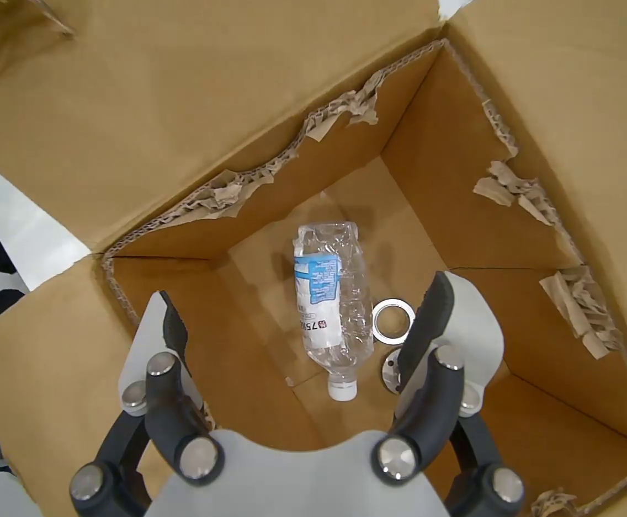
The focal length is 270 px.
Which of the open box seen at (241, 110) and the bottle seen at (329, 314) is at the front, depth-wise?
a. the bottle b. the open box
b
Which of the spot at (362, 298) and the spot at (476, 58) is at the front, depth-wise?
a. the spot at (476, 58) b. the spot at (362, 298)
a
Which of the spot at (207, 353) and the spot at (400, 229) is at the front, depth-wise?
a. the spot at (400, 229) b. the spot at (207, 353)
b
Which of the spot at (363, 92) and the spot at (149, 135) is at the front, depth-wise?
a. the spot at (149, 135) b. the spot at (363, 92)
a
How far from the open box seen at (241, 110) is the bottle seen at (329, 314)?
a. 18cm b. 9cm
a
